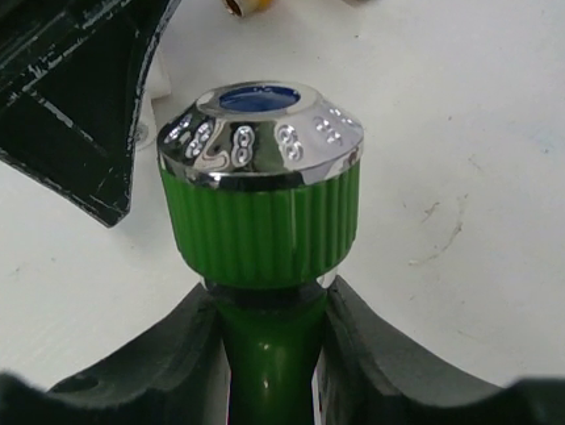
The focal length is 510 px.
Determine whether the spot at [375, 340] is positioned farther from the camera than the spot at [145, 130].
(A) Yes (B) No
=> B
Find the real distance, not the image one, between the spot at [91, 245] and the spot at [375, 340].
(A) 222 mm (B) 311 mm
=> A
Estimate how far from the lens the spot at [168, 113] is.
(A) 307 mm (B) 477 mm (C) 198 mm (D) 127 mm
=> A
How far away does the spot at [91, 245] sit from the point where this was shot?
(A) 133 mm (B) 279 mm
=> B
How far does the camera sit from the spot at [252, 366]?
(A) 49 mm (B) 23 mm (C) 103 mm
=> C
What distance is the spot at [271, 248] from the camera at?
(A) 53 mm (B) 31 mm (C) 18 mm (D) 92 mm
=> D
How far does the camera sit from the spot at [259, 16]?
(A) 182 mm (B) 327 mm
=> B
